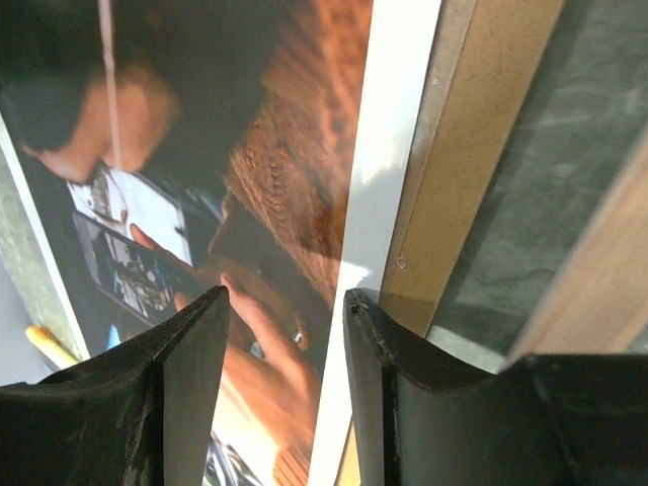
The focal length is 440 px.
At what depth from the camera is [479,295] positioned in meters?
0.128

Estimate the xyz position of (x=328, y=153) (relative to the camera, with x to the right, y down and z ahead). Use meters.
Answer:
(0.001, -0.026, 0.130)

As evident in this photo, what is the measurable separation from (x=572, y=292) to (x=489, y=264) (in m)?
0.021

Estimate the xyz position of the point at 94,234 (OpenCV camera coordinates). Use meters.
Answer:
(-0.147, -0.006, 0.273)

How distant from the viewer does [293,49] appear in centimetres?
12.1

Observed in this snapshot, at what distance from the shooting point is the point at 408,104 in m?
0.109

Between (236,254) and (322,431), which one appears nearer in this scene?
(236,254)

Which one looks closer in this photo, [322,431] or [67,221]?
[322,431]

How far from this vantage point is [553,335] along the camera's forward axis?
4.72 inches

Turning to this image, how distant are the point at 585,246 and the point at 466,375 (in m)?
0.050

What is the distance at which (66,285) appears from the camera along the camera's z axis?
0.364 meters

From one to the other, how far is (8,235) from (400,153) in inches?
18.62

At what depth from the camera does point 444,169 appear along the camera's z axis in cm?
11.4

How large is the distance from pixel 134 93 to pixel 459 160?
0.137 metres

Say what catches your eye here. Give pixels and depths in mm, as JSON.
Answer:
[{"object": "board", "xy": [465, 152], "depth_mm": 109}]

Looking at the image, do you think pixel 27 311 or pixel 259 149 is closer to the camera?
pixel 259 149

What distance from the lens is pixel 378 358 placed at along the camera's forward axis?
0.085 meters

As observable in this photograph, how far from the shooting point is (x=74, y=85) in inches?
8.00
